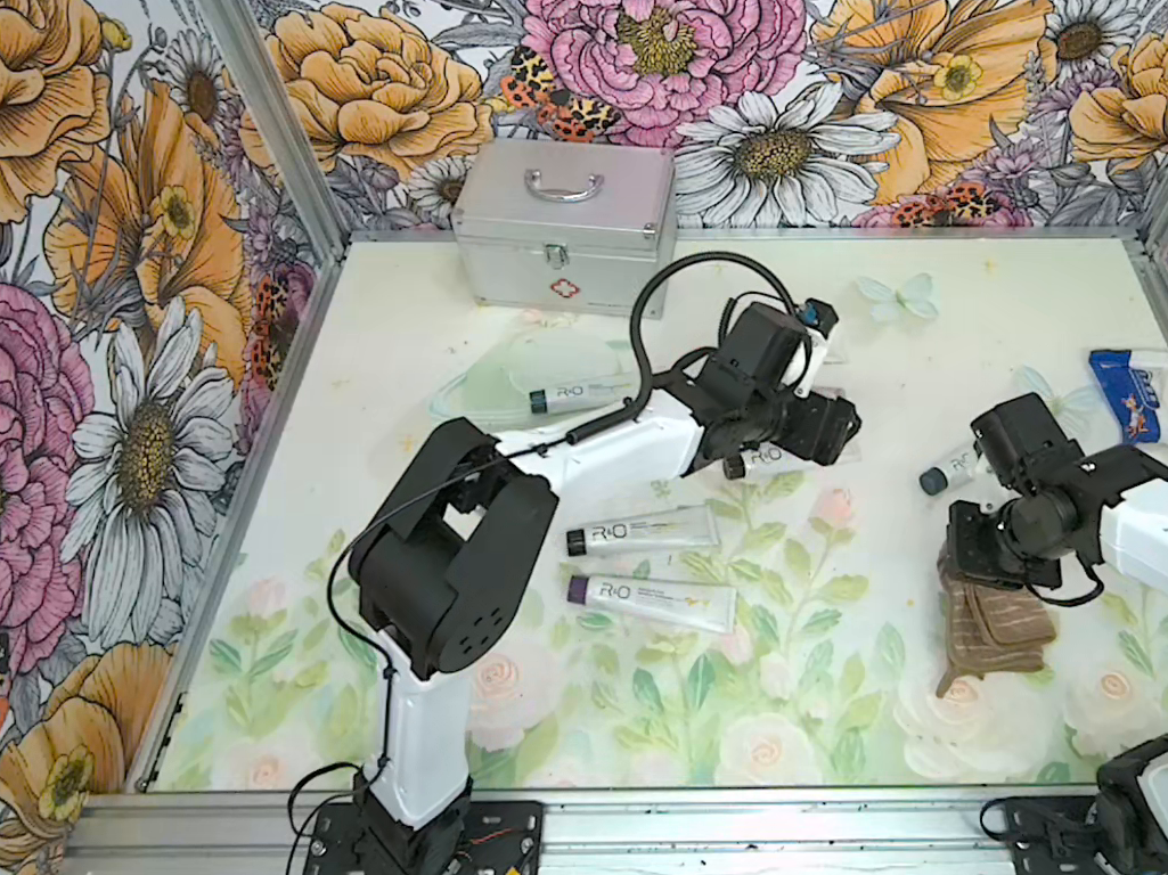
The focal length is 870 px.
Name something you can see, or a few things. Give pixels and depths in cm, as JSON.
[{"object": "blue bandage packet", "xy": [1134, 399], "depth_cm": 102.1}]
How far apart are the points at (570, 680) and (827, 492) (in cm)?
33.9
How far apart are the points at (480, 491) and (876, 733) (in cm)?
49.6
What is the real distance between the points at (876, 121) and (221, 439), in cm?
88.3
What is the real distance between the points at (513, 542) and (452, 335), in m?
0.675
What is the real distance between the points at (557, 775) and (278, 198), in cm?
79.3
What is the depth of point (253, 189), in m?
1.072
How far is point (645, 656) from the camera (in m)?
0.867
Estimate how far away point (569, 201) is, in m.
1.077
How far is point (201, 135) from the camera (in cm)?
96.2
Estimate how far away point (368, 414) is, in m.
1.054
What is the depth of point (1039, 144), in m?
1.159
